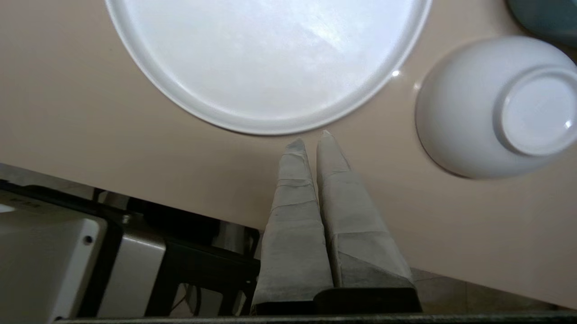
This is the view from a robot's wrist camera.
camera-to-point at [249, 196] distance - 0.260 m
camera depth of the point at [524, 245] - 0.261 m
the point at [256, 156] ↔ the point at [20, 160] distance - 0.207 m
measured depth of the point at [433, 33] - 0.233 m
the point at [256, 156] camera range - 0.253 m
